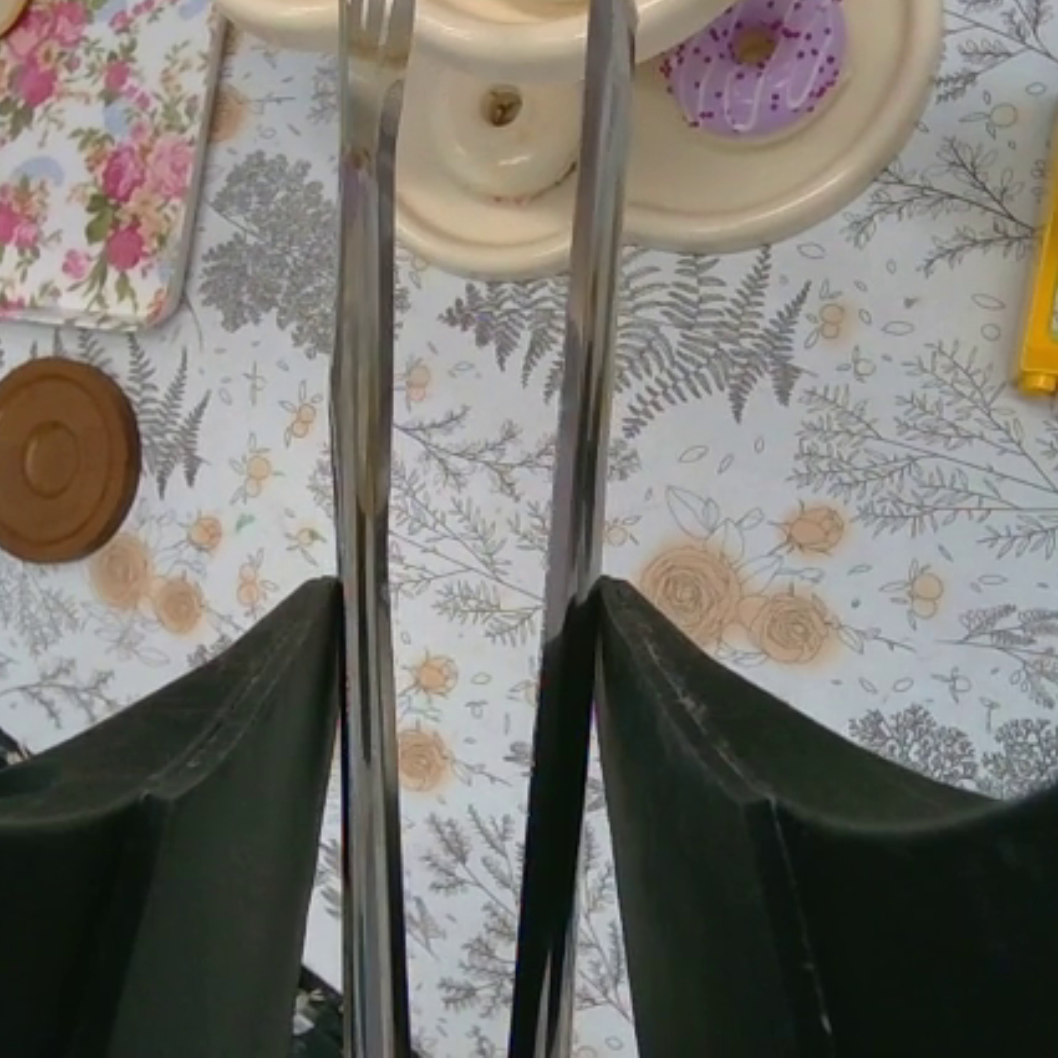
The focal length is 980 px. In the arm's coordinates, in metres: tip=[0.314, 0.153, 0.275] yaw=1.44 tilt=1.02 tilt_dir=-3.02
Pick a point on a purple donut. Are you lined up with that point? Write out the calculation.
Purple donut: pixel (733, 98)
Spot straight below the gripper: (725, 580)
Gap right in the picture ≈ 0.014 m
Gap up in the picture ≈ 0.179 m
Picture right, in the arm's axes = (cos(yaw), sin(yaw)) = (cos(1.44), sin(1.44)) = (0.130, 0.991)
Picture up, in the arm's axes = (-sin(yaw), cos(yaw)) = (-0.991, 0.130)
Move = gap right × picture right + gap up × picture up = 0.014 × (0.130, 0.991) + 0.179 × (-0.991, 0.130) = (-0.176, 0.037) m
Goal = tip + move = (0.314, 0.153) + (-0.176, 0.037) = (0.138, 0.190) m
Distance to move = √((-0.176)² + 0.037²) = 0.180 m
Lined up (within 0.02 m)? 0.180 ≥ 0.02, so no
